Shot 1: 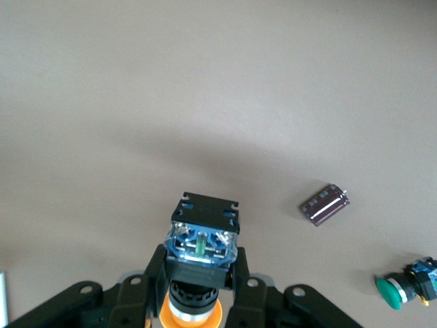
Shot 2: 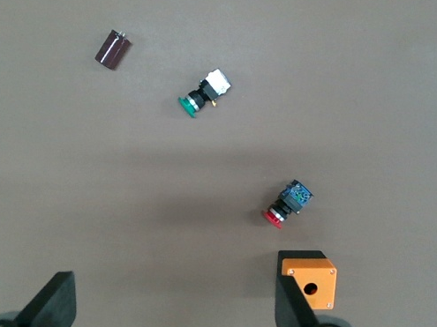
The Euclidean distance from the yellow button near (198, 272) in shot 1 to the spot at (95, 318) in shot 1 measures 50 millimetres.
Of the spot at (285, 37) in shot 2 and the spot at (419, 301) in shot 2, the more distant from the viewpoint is the spot at (419, 301) in shot 2.
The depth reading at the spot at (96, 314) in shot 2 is 597 millimetres.
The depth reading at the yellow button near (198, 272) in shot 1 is 136 millimetres.
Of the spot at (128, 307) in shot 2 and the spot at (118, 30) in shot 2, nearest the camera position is the spot at (118, 30) in shot 2.
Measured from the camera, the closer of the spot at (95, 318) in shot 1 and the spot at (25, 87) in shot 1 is the spot at (95, 318) in shot 1.
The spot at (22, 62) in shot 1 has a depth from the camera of 348 millimetres.
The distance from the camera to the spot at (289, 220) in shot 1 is 348 millimetres.
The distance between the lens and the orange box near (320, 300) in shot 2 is 550 millimetres.
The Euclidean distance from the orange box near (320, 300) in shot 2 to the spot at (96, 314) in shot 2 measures 383 millimetres.
